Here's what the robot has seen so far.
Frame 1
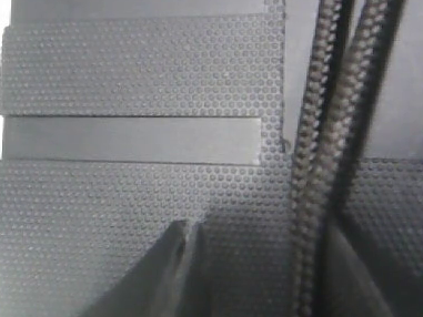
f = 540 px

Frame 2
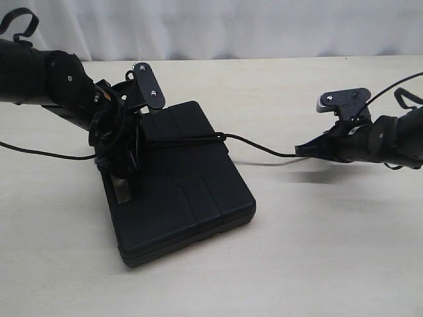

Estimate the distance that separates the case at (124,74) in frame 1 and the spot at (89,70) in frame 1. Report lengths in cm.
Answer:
1.0 cm
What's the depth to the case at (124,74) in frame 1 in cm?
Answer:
13.4 cm
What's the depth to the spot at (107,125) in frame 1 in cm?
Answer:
13.5 cm
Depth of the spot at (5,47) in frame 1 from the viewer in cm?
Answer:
14.8 cm
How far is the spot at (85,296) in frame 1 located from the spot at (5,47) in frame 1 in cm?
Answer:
6.8 cm
